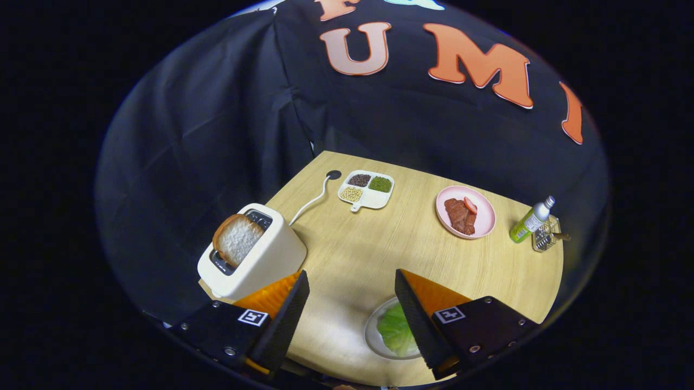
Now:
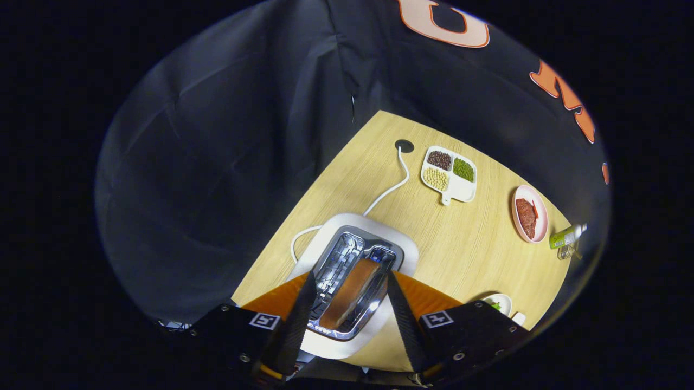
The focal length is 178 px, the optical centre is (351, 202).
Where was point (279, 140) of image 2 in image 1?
[254, 180]
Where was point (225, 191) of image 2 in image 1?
[211, 216]
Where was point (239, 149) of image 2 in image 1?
[223, 184]
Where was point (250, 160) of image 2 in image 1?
[230, 194]
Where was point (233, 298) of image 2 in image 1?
[200, 284]
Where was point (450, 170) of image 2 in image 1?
[366, 186]
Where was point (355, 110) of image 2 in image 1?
[314, 154]
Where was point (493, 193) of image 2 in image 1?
[414, 199]
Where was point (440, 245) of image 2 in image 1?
[349, 244]
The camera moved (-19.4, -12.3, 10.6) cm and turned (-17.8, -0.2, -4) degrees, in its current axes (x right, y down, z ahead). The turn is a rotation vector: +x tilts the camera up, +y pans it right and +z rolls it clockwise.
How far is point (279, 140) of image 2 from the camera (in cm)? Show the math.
Match in image 1: (254, 180)
Lens distortion: too large to triangulate
Depth ≈ 63.0 cm
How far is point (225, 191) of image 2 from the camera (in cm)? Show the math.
Match in image 1: (211, 216)
Lens distortion: too large to triangulate
Depth ≈ 51.9 cm
